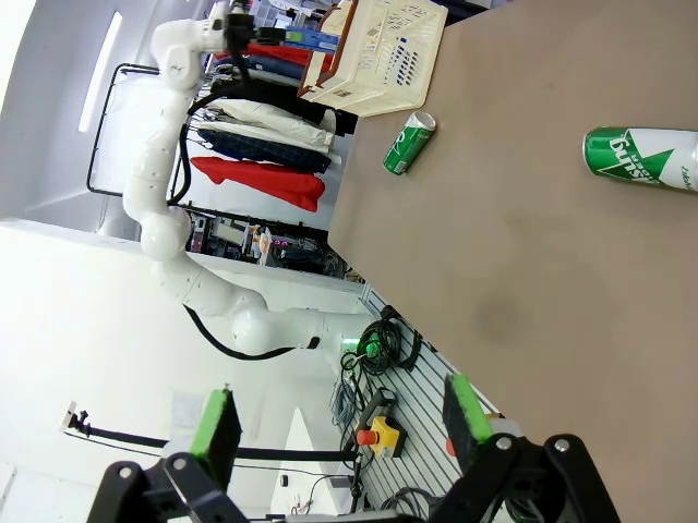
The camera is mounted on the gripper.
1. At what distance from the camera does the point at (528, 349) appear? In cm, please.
42.1 cm, roughly.
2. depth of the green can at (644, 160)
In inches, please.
Looks like 10.3 in.
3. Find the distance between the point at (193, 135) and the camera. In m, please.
The depth is 2.153 m.
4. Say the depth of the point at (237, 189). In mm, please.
Roughly 2710 mm from the viewpoint.
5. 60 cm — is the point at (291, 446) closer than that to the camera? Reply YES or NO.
NO
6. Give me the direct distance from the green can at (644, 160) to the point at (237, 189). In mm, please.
Just about 2712 mm.
